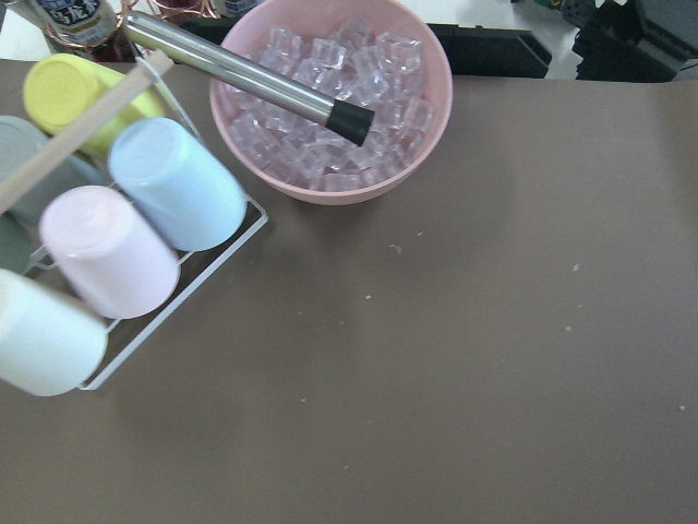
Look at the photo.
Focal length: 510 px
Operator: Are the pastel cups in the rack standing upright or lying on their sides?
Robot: lying on their sides
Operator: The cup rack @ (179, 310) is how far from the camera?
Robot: About 46.4 centimetres.
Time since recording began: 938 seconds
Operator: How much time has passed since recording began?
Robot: 938 seconds
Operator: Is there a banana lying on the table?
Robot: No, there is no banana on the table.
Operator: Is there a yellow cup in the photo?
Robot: Yes, there is a yellow cup at the left.
